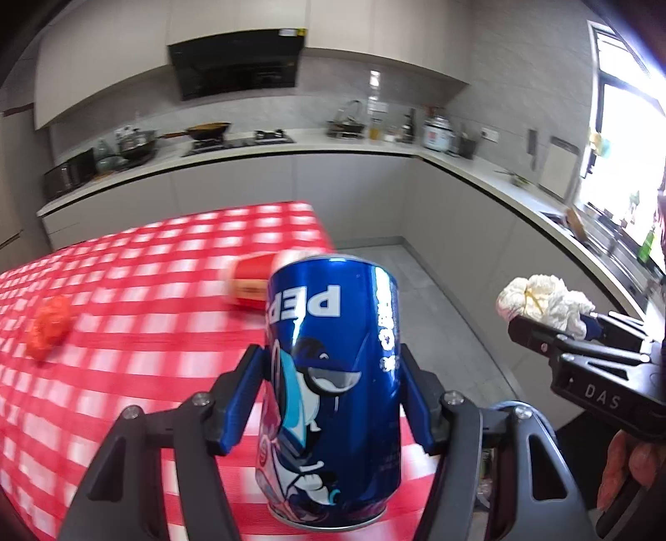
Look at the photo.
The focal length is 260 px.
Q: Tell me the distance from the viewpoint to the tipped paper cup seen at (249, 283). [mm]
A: 239 mm.
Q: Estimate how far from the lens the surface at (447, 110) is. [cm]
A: 172.0 cm.
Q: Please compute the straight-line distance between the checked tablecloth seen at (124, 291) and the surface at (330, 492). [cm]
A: 36.4 cm.
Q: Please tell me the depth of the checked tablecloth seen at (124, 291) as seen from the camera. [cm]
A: 28.0 cm.
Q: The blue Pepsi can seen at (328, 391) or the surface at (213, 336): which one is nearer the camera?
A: The blue Pepsi can seen at (328, 391).
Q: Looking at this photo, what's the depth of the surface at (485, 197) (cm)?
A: 107.1 cm.
